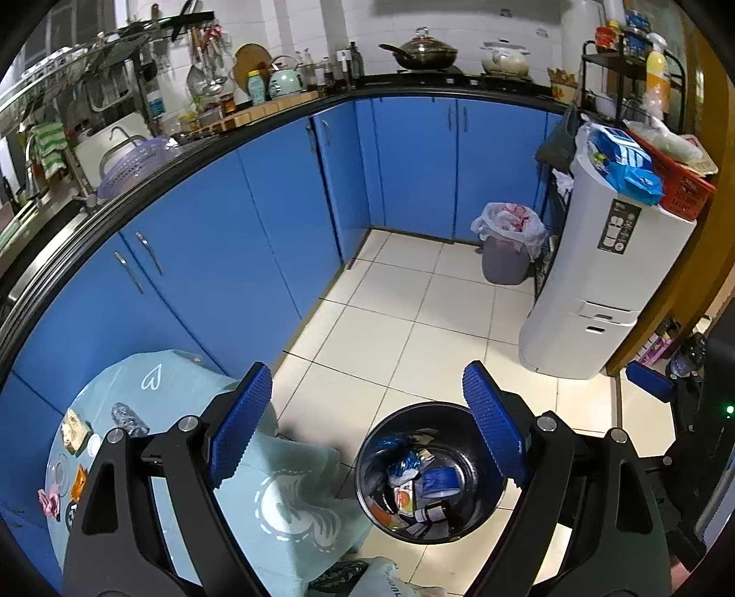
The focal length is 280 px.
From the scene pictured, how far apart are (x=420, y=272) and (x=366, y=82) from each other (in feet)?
3.945

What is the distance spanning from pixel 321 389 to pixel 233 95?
4.272 feet

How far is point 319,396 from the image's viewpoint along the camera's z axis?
90.5cm

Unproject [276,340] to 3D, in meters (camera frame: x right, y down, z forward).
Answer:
(-0.318, 0.158, 0.961)

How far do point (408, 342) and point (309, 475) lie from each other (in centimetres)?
73.2

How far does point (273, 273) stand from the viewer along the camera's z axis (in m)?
0.877

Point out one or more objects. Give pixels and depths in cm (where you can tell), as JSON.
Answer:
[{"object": "pale-blue clothed tabletop", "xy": [193, 394], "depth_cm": 29.4}, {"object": "round black bin", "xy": [367, 459]}, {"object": "crumpled blue foil bag", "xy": [399, 462], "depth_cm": 51.0}]

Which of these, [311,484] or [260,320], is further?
[260,320]

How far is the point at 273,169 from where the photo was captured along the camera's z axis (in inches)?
29.56

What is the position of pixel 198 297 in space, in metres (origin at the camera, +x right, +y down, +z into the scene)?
(-0.413, 0.006, 0.613)

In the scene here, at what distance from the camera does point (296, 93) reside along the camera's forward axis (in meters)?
1.047

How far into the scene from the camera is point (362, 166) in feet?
4.158

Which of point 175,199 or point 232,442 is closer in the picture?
point 232,442

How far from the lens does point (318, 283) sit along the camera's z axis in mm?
1150

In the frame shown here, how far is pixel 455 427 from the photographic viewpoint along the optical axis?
446 mm

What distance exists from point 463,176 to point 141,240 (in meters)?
1.186

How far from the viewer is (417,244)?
1427 mm
